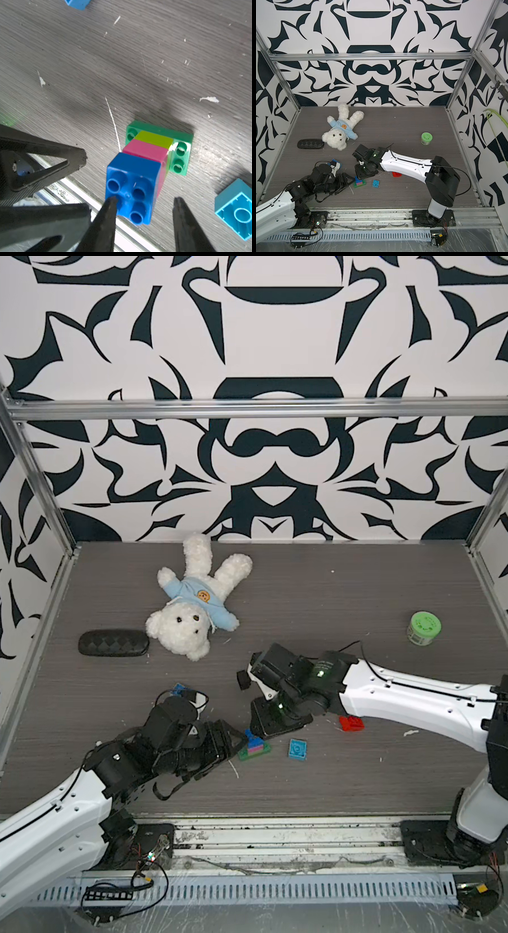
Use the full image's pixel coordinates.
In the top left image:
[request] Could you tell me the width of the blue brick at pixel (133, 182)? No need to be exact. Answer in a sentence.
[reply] Side to side, the width of the blue brick at pixel (133, 182) is about 34 mm.
